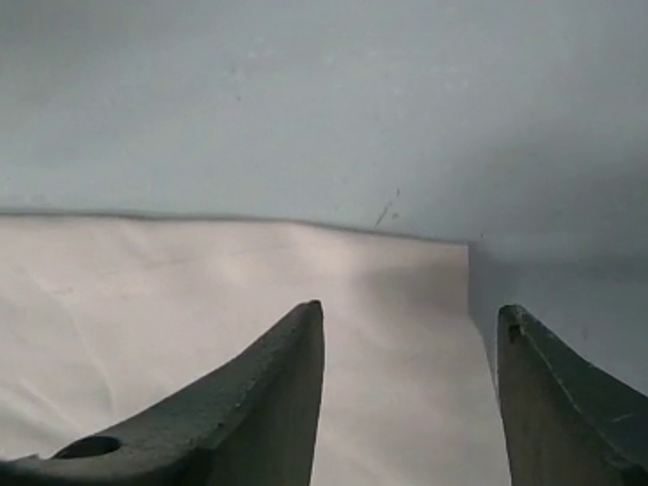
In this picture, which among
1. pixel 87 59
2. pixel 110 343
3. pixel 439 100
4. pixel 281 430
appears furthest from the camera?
pixel 110 343

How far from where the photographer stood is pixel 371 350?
17.9cm

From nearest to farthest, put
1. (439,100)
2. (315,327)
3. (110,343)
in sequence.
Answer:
1. (315,327)
2. (439,100)
3. (110,343)

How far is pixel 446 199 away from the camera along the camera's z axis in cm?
16.2

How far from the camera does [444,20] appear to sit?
15.2cm

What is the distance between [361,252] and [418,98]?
0.132 ft

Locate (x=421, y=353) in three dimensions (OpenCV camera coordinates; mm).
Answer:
(24, 27, 174)

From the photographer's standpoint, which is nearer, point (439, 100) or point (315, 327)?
point (315, 327)

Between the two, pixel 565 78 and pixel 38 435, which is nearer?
pixel 565 78

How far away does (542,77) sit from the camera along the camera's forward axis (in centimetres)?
14.7

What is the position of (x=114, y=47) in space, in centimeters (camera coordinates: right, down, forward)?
(-5.3, -5.0, 18.3)

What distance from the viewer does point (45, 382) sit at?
22.0 centimetres

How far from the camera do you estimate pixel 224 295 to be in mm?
190

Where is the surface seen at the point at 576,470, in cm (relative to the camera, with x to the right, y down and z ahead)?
(2.8, 2.5, 7.4)

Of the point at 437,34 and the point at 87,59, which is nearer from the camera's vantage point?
the point at 437,34

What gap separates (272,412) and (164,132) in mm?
106

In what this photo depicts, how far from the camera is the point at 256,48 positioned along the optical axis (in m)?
0.170

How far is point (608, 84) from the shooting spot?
0.468 ft

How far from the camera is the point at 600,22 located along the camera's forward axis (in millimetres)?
140

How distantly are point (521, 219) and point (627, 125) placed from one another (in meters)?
0.031

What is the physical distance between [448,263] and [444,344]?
0.021 meters

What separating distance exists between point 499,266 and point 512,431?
4.9 cm

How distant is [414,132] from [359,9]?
3.0cm
